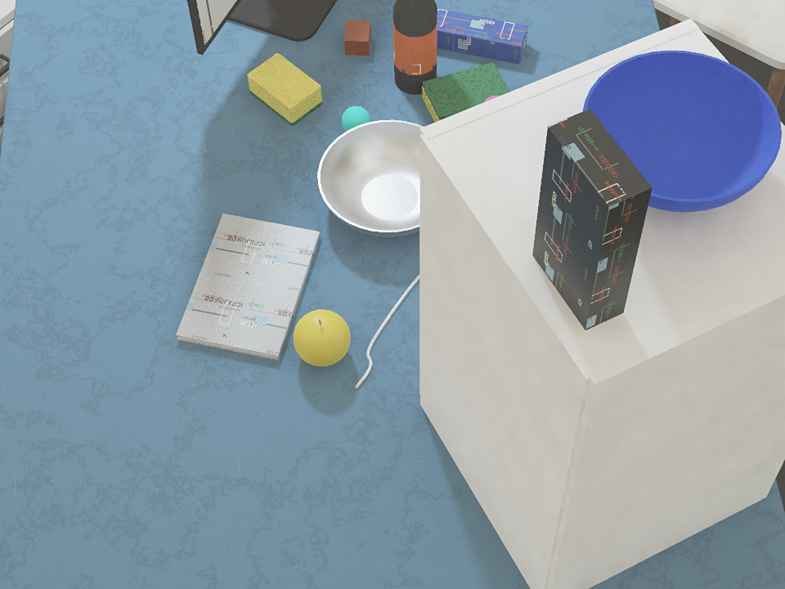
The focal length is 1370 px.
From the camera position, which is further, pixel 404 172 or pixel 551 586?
pixel 404 172

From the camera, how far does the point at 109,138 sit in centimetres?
191.1

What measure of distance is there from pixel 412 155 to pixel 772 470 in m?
0.65

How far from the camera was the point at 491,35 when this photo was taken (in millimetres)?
1955

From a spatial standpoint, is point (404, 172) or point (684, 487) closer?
point (684, 487)

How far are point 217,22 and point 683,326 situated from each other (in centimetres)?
97.4

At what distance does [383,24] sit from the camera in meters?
2.02

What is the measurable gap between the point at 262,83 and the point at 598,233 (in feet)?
3.20

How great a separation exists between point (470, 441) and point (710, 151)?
45.8cm

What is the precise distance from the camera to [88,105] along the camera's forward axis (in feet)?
6.38

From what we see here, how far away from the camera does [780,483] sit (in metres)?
2.56

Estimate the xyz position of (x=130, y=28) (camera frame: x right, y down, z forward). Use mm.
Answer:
(-388, -394, 2027)

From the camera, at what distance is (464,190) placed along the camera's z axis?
1213mm

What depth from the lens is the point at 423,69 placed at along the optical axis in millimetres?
1906

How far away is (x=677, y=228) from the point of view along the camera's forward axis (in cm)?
118.6

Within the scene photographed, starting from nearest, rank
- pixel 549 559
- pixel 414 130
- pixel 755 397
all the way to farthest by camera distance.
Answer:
1. pixel 755 397
2. pixel 549 559
3. pixel 414 130

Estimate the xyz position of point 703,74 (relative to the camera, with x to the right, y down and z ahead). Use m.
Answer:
(0.280, -0.198, 1.233)
